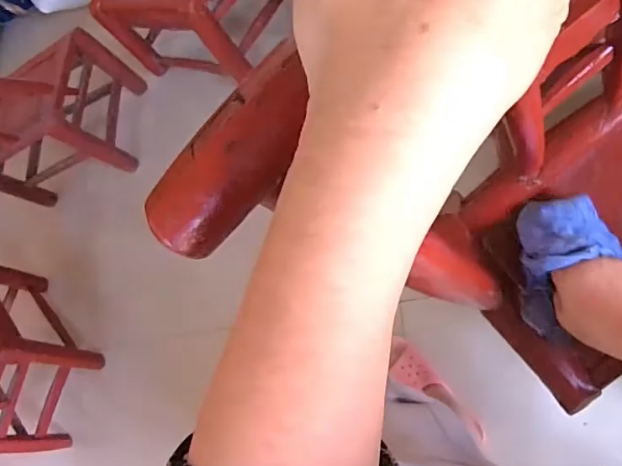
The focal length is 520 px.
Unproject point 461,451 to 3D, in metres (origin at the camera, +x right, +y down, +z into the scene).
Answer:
(0.141, 0.214, 0.456)

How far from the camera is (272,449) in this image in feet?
0.501

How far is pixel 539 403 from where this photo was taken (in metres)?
0.767

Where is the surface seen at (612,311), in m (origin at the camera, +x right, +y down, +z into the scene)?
(0.245, 0.061, 0.368)

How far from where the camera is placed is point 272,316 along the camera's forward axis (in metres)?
0.148

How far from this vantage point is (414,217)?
143 mm

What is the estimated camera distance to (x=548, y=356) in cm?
48.6

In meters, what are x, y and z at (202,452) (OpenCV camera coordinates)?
(-0.043, 0.077, 0.174)

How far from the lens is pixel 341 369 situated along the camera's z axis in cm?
15.0

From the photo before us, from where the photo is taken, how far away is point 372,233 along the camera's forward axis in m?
0.138

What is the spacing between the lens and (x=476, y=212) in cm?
48.5

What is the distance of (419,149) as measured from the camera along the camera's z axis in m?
0.133
